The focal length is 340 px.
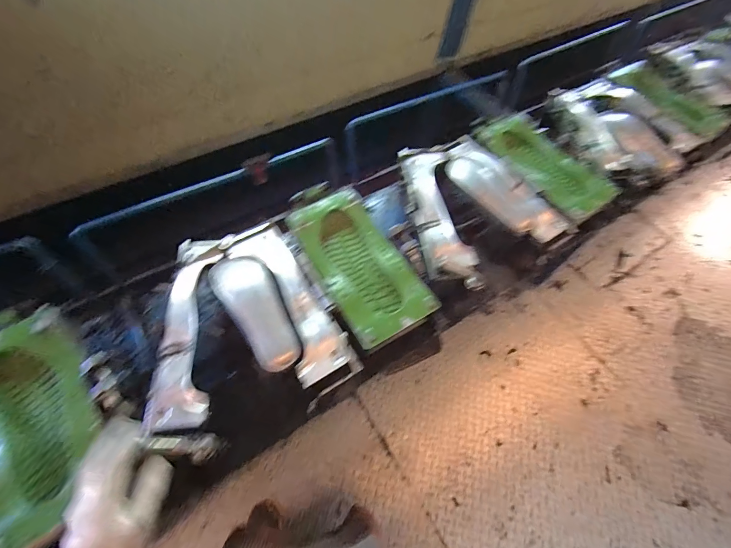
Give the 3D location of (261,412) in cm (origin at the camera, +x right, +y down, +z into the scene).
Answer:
(-39.4, 52.1, 126.9)

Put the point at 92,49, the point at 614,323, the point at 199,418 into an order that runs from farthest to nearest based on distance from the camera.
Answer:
the point at 614,323 → the point at 92,49 → the point at 199,418

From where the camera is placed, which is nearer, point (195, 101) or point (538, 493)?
point (195, 101)

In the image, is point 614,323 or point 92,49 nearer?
point 92,49

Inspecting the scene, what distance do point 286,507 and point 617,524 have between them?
1189 millimetres

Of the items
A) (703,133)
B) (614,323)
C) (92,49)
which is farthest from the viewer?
(614,323)

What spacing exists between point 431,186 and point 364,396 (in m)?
0.902

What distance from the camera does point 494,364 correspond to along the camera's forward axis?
1.493 m

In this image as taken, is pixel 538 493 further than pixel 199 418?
Yes

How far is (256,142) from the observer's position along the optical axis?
1.336m

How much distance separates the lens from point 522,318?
1.639 meters

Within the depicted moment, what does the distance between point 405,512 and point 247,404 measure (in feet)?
2.240

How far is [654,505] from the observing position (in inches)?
49.96

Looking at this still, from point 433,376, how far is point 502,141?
92.6 cm

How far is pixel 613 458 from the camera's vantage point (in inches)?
52.42

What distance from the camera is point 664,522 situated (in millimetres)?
1246

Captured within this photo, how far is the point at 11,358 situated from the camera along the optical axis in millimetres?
588

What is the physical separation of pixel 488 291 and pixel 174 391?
75.0 centimetres

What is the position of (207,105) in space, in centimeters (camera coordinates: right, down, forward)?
(-50.7, -53.9, 107.7)

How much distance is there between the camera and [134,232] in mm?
777

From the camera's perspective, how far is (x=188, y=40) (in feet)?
3.286

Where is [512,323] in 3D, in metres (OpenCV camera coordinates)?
(0.706, 0.236, 1.614)

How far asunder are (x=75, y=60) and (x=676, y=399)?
2540mm
